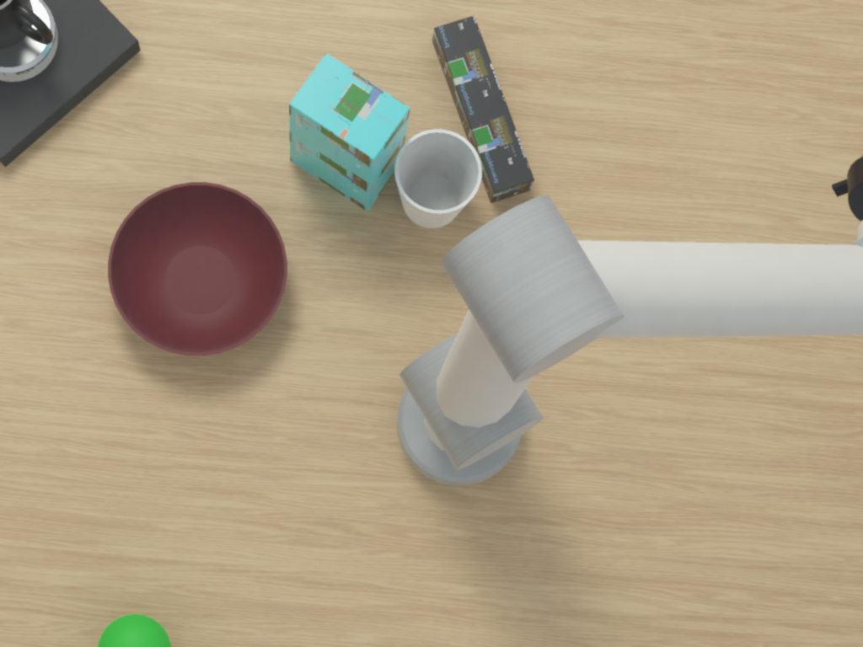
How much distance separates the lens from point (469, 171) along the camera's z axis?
2.007 metres

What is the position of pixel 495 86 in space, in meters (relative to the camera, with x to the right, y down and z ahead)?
(0.062, -0.229, 2.055)

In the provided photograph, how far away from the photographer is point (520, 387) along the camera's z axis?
65.47 inches

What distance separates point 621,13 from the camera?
2121 millimetres

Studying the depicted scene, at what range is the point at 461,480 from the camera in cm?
198.4

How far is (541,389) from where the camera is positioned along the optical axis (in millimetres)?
2039

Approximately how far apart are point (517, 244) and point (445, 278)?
625 mm

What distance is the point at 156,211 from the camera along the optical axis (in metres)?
2.018

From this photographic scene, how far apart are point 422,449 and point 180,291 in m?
0.279

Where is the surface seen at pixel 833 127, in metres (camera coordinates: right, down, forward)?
(0.399, -0.194, 2.110)

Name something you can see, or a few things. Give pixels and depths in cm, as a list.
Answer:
- mug (21, 24): 197.6 cm

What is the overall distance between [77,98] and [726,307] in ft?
2.613

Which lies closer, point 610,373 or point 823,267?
point 823,267

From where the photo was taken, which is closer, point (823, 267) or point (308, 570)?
point (823, 267)

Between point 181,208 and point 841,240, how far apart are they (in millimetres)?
644

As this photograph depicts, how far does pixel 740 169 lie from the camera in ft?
6.874

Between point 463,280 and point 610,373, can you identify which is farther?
point 610,373

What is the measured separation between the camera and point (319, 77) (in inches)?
74.70
